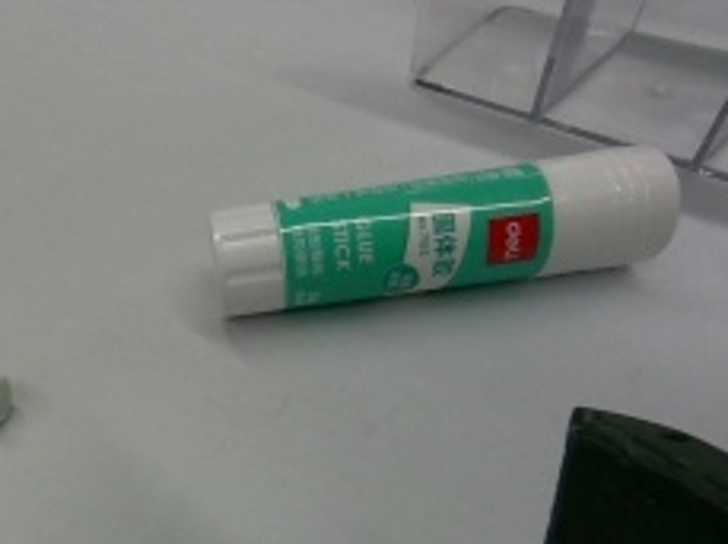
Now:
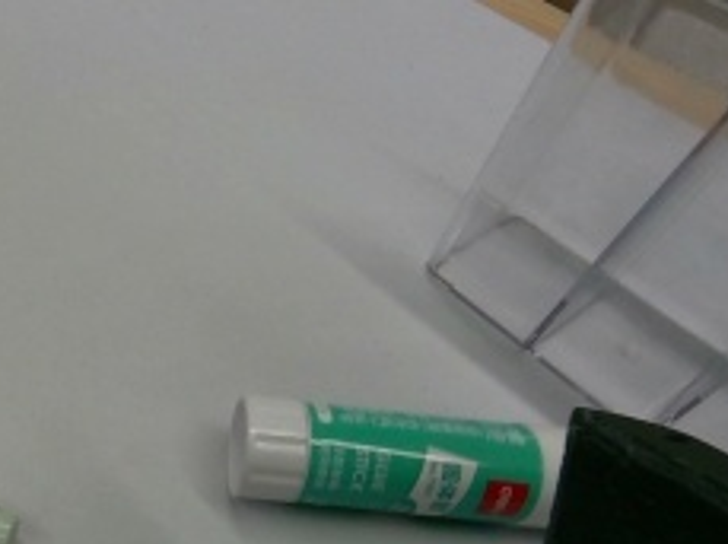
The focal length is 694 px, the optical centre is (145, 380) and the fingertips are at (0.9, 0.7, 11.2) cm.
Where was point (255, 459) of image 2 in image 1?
[226, 263]
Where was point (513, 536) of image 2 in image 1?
[539, 289]
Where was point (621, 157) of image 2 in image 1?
out of view
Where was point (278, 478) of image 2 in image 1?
[255, 277]
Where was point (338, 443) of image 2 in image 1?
[312, 225]
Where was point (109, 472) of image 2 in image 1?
[98, 330]
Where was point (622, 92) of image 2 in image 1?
out of view
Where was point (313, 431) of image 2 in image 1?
[282, 220]
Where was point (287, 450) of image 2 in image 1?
[256, 243]
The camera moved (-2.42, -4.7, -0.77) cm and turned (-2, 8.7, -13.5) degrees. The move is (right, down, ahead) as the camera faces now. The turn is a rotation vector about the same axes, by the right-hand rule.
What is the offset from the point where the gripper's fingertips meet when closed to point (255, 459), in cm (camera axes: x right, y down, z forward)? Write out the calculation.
Match in image 1: (226, 263)
Lens distortion: small
With the camera's turn undone = (226, 263) rotated by (2, -8.7, 13.5) degrees = (149, 249)
Shift in y = 249 - 459 = -210 px
Pixels from centre = 249 - 380 = -131 px
Depth = (focal length × move down - pixels from centre × move ahead) / shift = (694 × (-4.7) - (-131) × (-0.77)) / (-210) = (-3261.8 - 100.87) / (-210) = -3362.67 / (-210) = 16.0 cm
Right of the camera = (x - centre x) × depth / focal length = (255 - 145) × 16.0 / 694 = 2.5 cm
Down from the camera = (y - centre y) × depth / focal length = (459 - 380) × 16.0 / 694 = 1.8 cm
From the fingertips = (right, down, depth) - fingertips = (2.5, 1.8, 16.0) - (0.9, 0.7, 11.2) = (1.6, 1.1, 4.8) cm
Between the fingers? no
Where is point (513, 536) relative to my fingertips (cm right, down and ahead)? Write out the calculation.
Match in image 1: (539, 289)
Lens distortion: small
With the camera's turn undone = (539, 289) rotated by (2, -8.7, 13.5) degrees = (424, 348)
Shift in y = 348 - 536 = -188 px
Pixels from centre = 348 - 380 = -32 px
Depth = (focal length × move down - pixels from centre × move ahead) / shift = (694 × (-4.7) - (-32) × (-0.77)) / (-188) = (-3261.8 - 24.64) / (-188) = -3286.44 / (-188) = 17.5 cm
Right of the camera = (x - centre x) × depth / focal length = (513 - 145) × 17.5 / 694 = 9.3 cm
Down from the camera = (y - centre y) × depth / focal length = (536 - 380) × 17.5 / 694 = 3.9 cm
From the fingertips = (right, down, depth) - fingertips = (9.3, 3.9, 17.5) - (0.9, 0.7, 11.2) = (8.4, 3.2, 6.3) cm
Between the fingers? no
